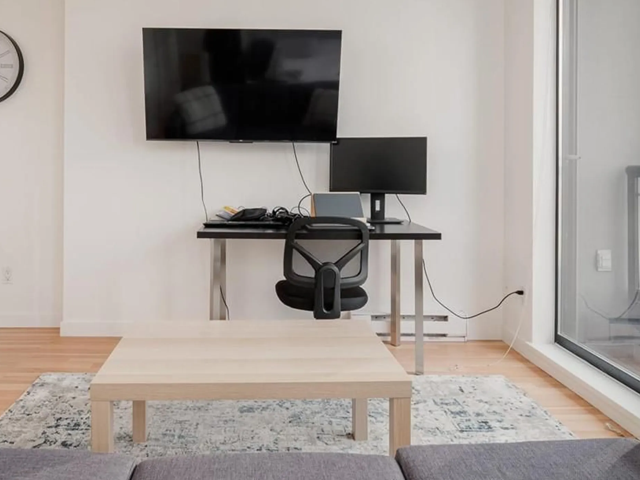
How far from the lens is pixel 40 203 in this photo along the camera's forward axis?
3771 millimetres

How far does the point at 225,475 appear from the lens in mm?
1294

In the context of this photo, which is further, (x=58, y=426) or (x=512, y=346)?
(x=512, y=346)

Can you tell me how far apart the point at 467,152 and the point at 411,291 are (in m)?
0.94

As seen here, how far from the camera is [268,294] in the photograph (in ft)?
12.8

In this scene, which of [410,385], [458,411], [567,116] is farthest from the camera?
[567,116]

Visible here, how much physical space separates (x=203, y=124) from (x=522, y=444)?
262 cm

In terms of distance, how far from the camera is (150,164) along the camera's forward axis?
3691 mm

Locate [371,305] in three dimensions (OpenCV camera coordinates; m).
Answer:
(0.30, 0.39, 3.96)

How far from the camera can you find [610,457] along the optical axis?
4.78 ft

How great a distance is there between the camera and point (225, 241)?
365 cm

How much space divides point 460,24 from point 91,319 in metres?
2.98

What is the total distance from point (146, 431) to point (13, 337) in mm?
1772

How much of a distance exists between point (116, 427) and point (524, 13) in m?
3.07

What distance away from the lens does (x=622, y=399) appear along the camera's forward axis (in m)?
2.84

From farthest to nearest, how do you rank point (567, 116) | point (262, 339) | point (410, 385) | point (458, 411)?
point (567, 116) > point (458, 411) > point (262, 339) > point (410, 385)

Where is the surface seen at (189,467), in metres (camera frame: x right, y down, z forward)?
(-0.29, 0.47, 1.33)

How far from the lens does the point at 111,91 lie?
3592mm

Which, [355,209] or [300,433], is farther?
[355,209]

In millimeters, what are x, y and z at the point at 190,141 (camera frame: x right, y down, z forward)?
(-823, -624, 3658)

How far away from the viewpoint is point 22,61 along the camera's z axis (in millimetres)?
3622

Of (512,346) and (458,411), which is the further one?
(512,346)

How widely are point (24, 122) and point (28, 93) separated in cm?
19
